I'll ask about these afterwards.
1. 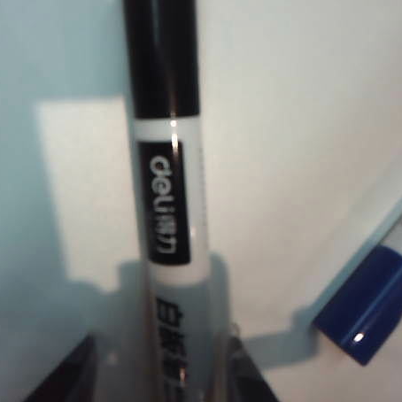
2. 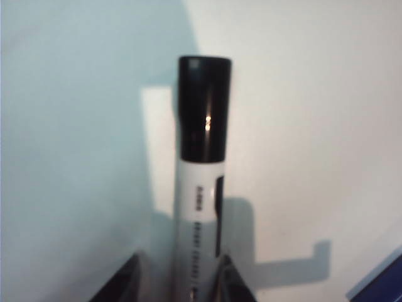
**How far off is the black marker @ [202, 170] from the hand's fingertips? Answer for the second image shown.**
roughly 4.0cm

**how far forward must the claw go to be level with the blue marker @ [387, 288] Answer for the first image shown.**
Around 2.1cm to go.

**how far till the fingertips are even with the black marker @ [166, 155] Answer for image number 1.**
Estimated 1.4cm.

